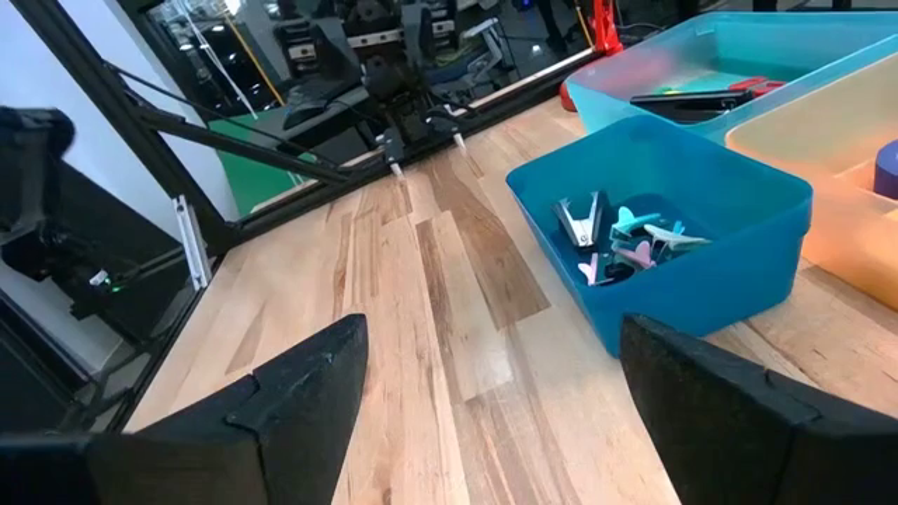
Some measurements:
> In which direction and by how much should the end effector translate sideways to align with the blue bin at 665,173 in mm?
right by 156 mm
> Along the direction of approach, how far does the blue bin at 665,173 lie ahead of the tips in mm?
267 mm
